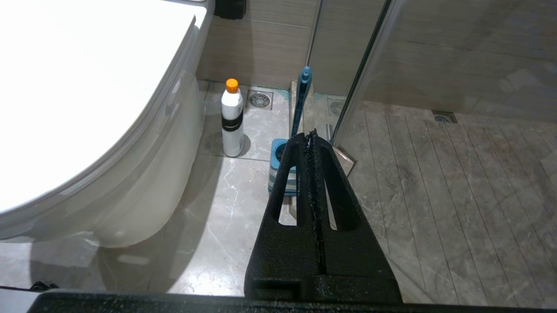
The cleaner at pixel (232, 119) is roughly 6.3 cm across.
